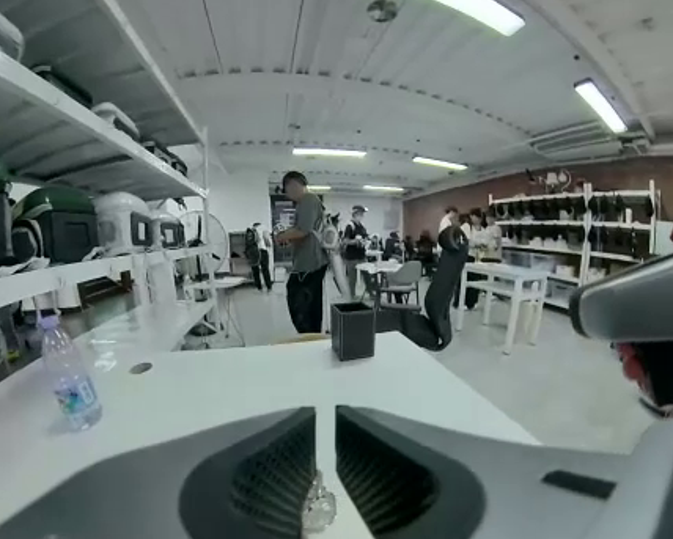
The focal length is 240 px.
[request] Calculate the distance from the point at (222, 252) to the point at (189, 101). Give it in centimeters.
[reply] 187.9 cm.
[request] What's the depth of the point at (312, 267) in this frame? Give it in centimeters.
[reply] 182.9 cm.
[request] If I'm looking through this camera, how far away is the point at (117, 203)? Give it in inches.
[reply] 27.4 in.
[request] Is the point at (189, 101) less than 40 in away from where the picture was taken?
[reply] No.
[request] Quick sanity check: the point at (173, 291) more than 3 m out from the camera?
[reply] No.
